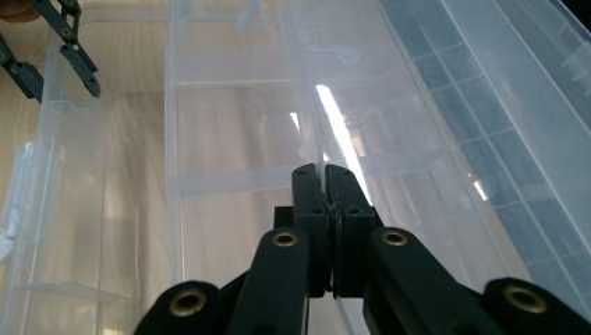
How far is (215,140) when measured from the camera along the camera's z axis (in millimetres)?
328

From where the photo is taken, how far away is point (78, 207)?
0.273m

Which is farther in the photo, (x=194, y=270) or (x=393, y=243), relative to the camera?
(x=194, y=270)

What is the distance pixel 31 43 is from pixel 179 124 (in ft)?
0.652

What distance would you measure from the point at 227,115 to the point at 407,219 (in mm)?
225

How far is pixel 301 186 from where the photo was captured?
0.101m

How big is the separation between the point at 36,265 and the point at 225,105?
0.229m

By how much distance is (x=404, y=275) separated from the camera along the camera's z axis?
6.0 centimetres

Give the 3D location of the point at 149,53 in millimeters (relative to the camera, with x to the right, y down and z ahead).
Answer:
(-176, -138, 366)

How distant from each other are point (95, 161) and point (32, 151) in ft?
0.353

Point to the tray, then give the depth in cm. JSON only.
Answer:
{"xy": [239, 117], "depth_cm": 34.5}

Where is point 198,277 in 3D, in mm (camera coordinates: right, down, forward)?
(-84, 96, 265)

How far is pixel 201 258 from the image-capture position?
27.2cm

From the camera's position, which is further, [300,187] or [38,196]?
[38,196]

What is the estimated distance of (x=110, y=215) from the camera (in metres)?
0.275

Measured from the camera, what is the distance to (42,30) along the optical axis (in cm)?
35.5

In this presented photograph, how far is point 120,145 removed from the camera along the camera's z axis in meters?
0.306

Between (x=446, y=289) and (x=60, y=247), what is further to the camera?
(x=60, y=247)
